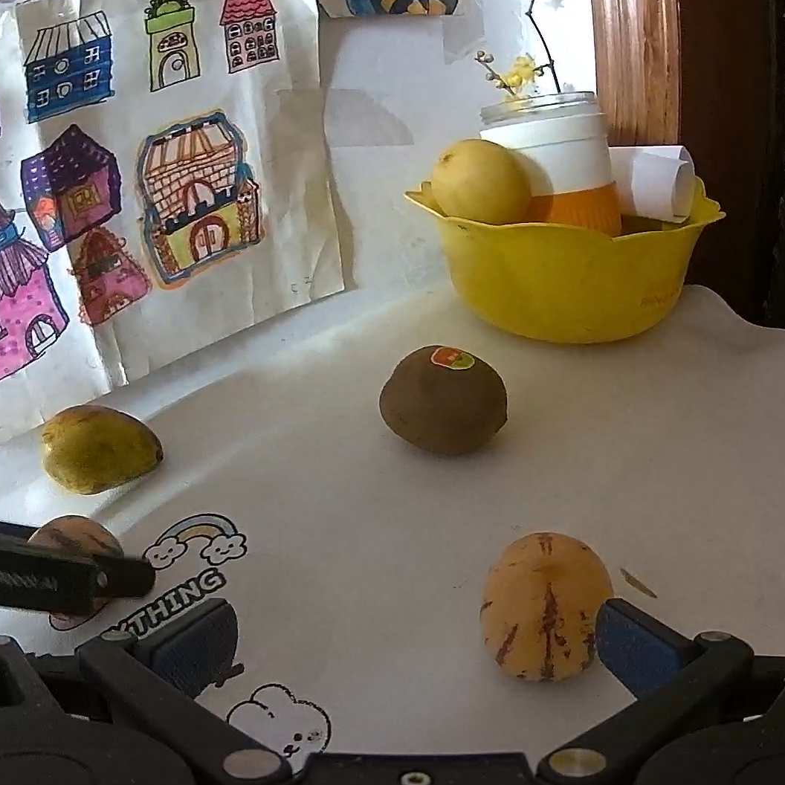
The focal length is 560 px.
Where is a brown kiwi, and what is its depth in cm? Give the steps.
Position in the image: (444, 398)
Endpoints: (394, 369), (496, 434)
Size in pixels = √((496 - 394)² + (434 - 369)²) = 121 px
Actual size ≈ 6.1 cm
Distance from the camera = focal length × actual size / size in pixels = 560 × 6.1 / 121 = 28.2 cm
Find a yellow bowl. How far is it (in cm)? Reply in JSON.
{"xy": [566, 285], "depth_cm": 30.3}
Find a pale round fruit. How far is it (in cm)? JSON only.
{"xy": [481, 181], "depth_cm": 27.1}
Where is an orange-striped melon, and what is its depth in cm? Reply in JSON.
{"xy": [542, 605], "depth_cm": 16.8}
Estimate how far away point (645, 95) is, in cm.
33.4
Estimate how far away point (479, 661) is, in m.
0.20
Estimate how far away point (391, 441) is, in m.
0.31
